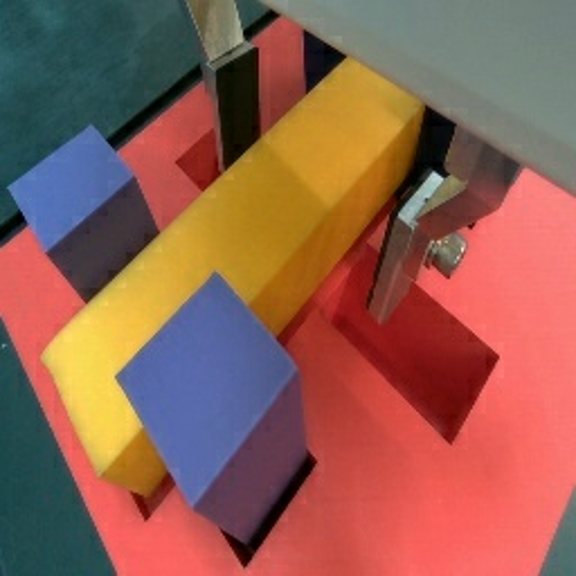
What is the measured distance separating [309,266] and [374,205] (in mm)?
43

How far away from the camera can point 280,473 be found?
103 mm

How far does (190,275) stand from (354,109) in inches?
3.23

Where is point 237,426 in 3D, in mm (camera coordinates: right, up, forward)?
(-9, -21, 72)

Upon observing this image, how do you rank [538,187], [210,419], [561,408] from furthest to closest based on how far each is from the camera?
1. [538,187]
2. [561,408]
3. [210,419]

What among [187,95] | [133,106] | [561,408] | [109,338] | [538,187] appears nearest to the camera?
[109,338]

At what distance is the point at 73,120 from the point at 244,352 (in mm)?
269

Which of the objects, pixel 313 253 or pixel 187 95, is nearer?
pixel 313 253

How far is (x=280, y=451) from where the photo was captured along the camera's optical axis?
0.302 feet

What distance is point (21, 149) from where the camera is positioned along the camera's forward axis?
0.844 feet

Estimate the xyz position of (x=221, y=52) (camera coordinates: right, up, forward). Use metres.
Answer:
(-0.020, 0.061, 0.120)

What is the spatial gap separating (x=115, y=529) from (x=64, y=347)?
2.04 inches

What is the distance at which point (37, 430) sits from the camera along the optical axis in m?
0.192

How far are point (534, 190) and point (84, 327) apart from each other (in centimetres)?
18.7

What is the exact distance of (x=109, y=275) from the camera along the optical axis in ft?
0.377

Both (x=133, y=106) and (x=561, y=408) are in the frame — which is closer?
(x=561, y=408)

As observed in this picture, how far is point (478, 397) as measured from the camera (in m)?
0.125

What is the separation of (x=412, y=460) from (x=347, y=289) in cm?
7.3

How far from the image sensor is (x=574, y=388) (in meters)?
0.123

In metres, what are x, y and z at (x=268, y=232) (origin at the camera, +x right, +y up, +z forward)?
(-0.004, 0.014, 0.114)

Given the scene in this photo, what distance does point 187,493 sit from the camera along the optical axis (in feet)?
0.219

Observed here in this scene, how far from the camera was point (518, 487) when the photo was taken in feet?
0.367

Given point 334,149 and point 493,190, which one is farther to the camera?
point 334,149
